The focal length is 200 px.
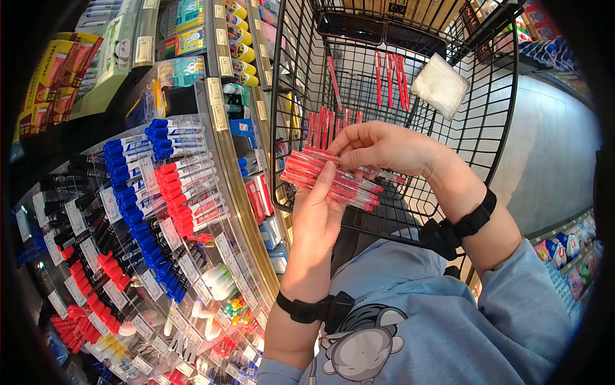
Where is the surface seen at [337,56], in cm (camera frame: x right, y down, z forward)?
(15.0, -73.3, 84.4)

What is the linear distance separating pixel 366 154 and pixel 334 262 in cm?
61.3

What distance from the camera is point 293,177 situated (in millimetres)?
278

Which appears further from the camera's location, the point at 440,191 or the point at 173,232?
the point at 173,232

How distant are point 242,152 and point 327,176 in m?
0.460

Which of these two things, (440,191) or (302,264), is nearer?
(440,191)

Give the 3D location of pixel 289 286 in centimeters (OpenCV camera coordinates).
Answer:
(-2.7, 12.5, 25.2)

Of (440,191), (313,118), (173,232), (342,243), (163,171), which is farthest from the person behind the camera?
(342,243)

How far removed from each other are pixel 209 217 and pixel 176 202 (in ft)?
0.315

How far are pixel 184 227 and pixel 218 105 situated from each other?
0.956 ft

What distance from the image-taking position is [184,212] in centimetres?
32.6

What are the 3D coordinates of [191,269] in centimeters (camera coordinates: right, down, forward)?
(-25.9, 16.3, 35.8)

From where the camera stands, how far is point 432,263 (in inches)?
12.67

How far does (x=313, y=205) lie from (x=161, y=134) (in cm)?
31.4

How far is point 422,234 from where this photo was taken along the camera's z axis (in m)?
0.229

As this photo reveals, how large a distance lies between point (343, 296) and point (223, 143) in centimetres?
41.1

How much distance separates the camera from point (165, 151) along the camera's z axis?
0.930 feet

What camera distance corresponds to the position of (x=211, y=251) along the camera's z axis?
43.1 cm

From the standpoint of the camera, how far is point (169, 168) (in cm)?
29.6

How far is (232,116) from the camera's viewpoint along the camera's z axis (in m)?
0.584

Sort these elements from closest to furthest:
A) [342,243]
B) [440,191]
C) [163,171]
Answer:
[440,191] → [163,171] → [342,243]

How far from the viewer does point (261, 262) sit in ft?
1.724

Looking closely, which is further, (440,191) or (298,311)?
(298,311)
